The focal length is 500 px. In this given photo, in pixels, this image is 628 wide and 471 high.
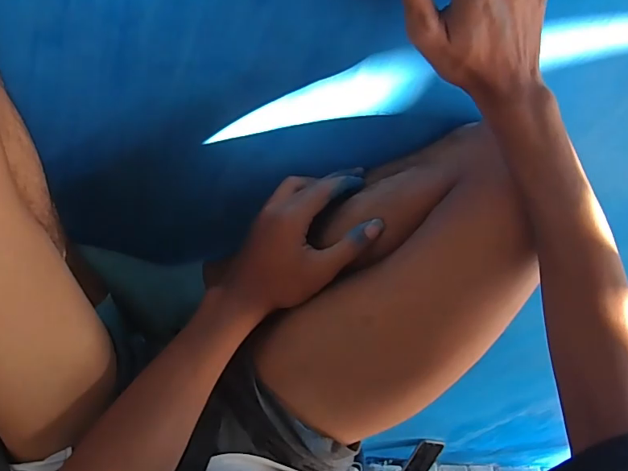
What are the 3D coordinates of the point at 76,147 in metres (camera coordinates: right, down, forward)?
(-0.221, -0.089, 0.426)

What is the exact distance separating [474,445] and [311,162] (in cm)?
95.0

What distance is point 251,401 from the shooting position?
0.41 metres

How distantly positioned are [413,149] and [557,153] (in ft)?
0.54

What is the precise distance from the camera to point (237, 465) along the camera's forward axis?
1.241 ft

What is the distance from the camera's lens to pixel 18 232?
289mm

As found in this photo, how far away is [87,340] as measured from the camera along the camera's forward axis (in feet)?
1.15

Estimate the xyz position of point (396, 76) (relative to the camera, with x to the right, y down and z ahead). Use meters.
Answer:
(0.069, -0.132, 0.390)

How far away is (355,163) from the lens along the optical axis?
1.506 feet

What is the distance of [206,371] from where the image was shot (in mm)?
378

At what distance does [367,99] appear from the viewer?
0.41 metres

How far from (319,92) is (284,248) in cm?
13.4

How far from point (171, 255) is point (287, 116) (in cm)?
20.2

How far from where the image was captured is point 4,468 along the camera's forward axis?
0.993 ft

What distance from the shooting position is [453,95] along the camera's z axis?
1.324 feet

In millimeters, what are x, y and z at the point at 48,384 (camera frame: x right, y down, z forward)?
(-189, 104, 306)
